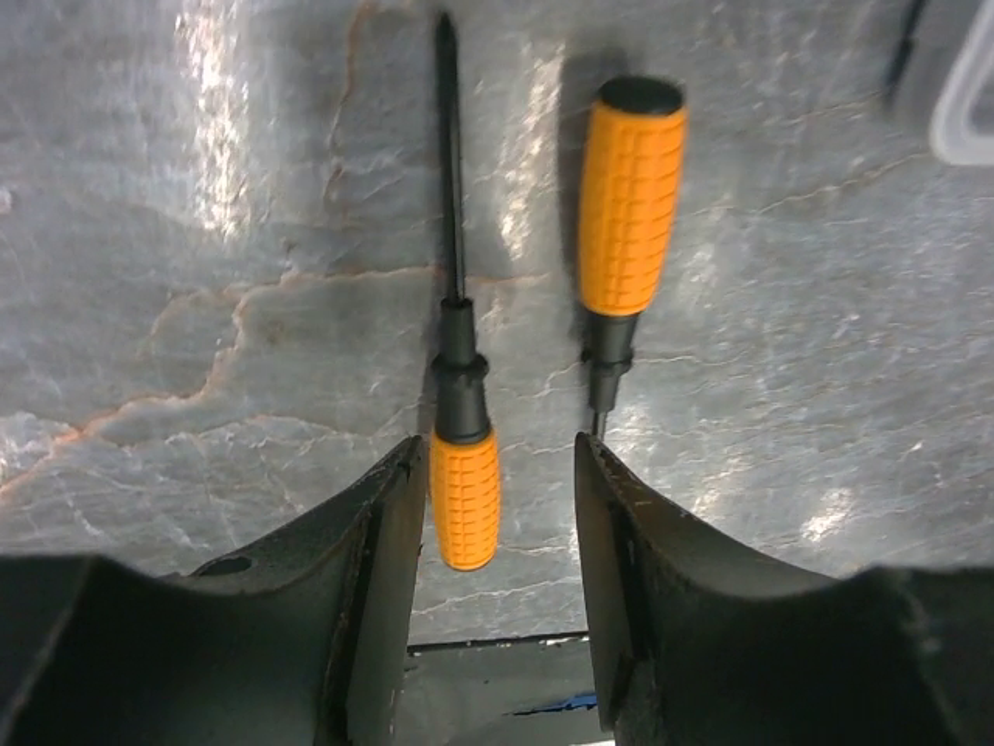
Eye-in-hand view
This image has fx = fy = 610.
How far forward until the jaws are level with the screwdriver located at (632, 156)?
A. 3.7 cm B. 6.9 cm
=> A
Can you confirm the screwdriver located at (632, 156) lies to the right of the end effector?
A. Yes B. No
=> A
